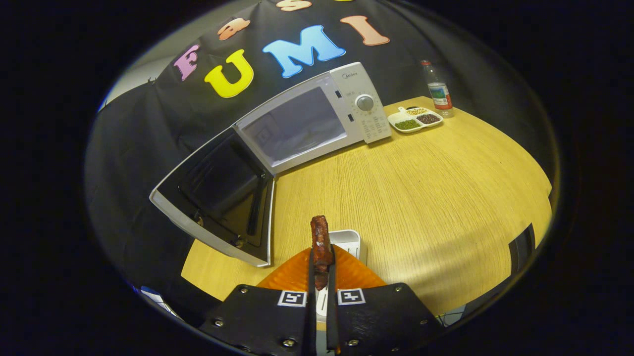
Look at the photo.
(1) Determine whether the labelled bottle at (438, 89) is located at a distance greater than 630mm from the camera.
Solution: nope
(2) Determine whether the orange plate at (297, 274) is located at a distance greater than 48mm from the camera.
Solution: yep
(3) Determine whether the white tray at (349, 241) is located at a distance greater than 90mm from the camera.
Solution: yep
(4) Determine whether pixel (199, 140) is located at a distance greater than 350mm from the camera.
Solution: yep
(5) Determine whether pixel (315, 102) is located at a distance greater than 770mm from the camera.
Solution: nope
